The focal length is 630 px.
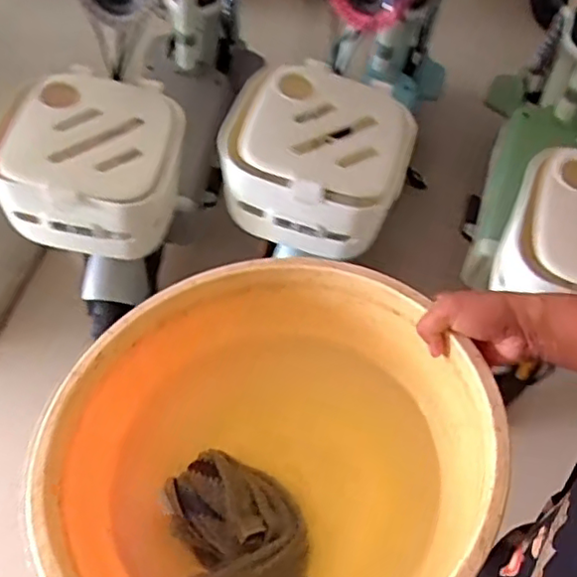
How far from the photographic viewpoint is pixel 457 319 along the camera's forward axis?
1.684 feet

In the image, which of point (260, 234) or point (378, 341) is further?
point (260, 234)

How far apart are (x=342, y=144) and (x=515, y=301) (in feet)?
2.235

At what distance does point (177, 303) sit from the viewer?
0.617 m

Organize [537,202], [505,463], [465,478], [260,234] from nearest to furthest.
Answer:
[505,463] → [465,478] → [537,202] → [260,234]

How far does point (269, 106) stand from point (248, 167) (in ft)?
0.465

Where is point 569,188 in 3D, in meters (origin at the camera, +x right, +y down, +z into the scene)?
(0.476, -0.170, 1.051)

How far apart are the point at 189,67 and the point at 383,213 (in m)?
1.058

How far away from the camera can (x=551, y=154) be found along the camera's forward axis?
1.061 m

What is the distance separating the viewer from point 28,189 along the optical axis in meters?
1.092

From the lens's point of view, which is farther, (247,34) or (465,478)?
(247,34)

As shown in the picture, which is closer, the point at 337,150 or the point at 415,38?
the point at 337,150

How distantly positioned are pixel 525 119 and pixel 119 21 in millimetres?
1061

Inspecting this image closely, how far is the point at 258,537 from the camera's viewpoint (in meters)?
0.531

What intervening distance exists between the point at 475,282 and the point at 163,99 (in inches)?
31.41

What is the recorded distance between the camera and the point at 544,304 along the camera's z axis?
0.498 m

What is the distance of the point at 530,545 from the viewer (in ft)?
1.197

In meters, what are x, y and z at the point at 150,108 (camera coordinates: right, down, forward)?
(-0.253, -0.330, 1.214)

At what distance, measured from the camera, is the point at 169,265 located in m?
1.816

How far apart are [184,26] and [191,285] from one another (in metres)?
1.401

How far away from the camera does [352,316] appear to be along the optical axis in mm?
618

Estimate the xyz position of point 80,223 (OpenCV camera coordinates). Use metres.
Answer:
(-0.360, -0.110, 1.136)

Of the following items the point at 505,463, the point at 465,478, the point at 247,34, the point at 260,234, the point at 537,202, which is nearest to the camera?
the point at 505,463
